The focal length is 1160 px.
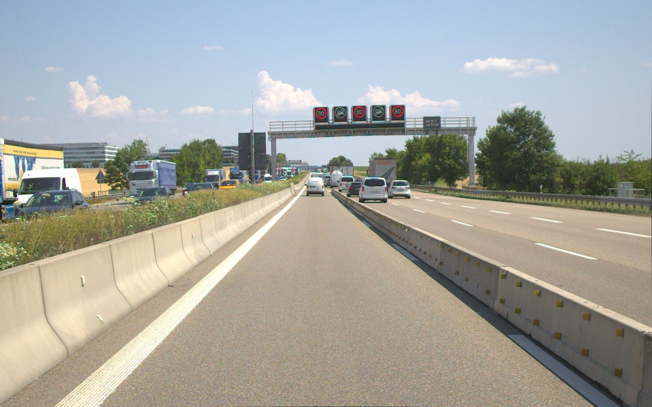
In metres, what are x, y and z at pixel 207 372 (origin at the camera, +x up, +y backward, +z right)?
(-1.38, -9.33, -0.93)

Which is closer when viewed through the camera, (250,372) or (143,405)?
(143,405)

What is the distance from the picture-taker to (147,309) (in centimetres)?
1395

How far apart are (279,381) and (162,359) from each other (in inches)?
58.3

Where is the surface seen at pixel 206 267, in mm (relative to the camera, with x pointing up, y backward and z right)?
(-1204, -20649, -2079)

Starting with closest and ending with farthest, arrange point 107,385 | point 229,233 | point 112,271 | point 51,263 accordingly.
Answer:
point 107,385, point 51,263, point 112,271, point 229,233

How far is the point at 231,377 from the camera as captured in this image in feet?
30.2

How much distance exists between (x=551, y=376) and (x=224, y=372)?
264 centimetres

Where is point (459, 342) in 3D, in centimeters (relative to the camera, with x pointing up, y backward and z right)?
(-138, -1124, 131)

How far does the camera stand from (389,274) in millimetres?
19188

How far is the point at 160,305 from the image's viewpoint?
14441 millimetres

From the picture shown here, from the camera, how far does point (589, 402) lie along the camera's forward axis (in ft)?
26.8

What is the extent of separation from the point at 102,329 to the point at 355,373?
3.05 m

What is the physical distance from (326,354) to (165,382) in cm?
192

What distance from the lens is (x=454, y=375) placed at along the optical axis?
9320 mm

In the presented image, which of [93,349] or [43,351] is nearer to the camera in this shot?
[43,351]

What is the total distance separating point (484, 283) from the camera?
15.3 meters

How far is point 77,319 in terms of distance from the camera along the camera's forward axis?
1077cm

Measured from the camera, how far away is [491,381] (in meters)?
9.10

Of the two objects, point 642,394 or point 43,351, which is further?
point 43,351

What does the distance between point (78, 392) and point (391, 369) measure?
2.62 m

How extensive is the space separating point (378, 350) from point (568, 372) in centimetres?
188

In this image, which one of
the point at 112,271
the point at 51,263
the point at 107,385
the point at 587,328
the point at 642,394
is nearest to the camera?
the point at 642,394
